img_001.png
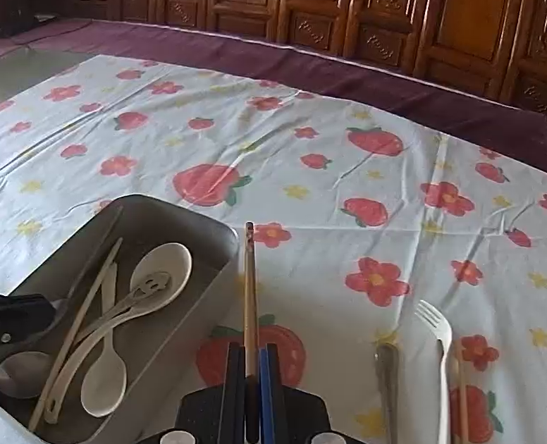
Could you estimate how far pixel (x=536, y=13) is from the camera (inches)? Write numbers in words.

thirty-seven inches

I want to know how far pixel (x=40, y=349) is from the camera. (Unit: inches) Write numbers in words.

eleven inches

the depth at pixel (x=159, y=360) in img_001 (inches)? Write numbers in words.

ten inches

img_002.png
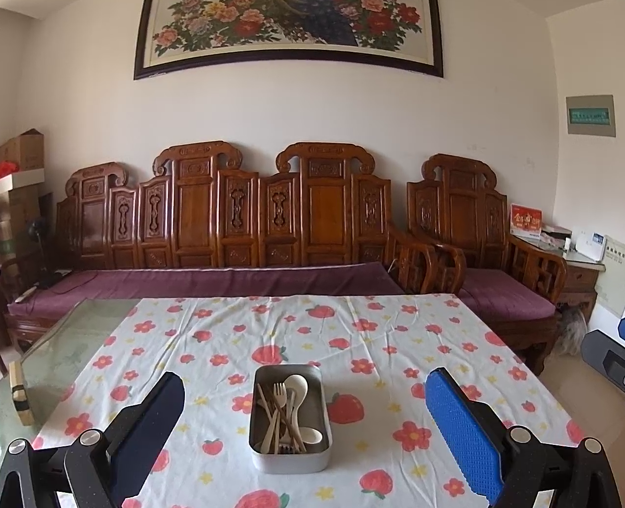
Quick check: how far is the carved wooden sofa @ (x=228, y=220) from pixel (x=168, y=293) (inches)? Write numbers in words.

twenty inches

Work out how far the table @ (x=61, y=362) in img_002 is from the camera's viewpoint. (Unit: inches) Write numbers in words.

twenty-one inches

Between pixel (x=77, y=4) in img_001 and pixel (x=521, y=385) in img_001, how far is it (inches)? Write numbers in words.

seventy-six inches

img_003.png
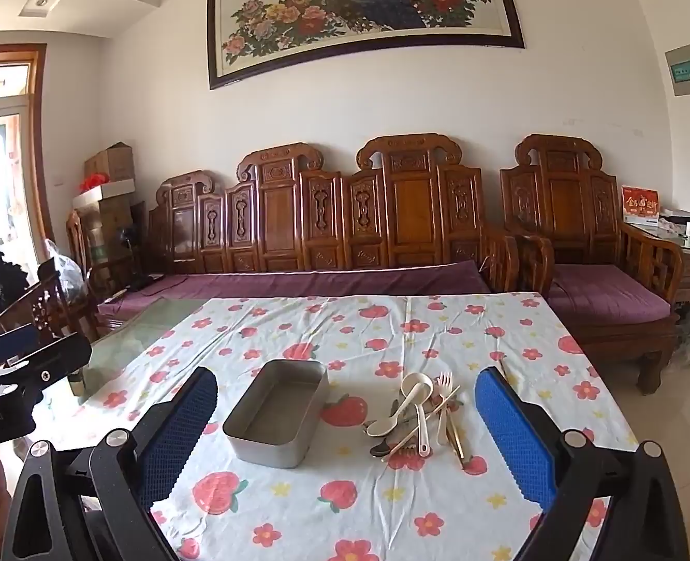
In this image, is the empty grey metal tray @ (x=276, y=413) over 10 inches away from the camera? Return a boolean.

true

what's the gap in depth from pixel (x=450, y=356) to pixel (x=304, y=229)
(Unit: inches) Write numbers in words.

forty inches

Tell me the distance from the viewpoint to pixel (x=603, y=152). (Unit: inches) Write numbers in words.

forty-six inches

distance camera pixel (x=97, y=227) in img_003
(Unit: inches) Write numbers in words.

sixty-four inches

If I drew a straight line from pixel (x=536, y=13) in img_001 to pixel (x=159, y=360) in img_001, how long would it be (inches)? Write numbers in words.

fifty inches

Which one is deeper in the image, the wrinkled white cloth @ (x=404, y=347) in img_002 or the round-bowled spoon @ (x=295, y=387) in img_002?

the wrinkled white cloth

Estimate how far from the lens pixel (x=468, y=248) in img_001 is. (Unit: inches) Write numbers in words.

seventeen inches

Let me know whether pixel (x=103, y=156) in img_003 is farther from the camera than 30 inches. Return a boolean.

true

